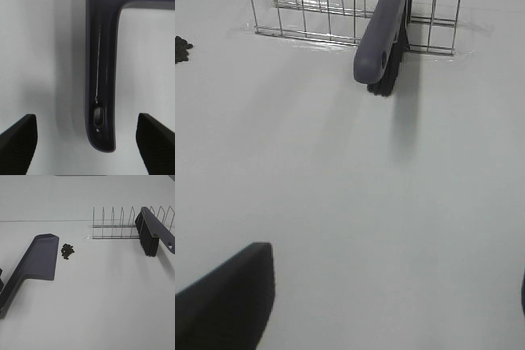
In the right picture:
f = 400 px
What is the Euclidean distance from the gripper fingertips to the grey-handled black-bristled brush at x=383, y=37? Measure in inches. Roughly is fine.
About 12 inches straight-line.
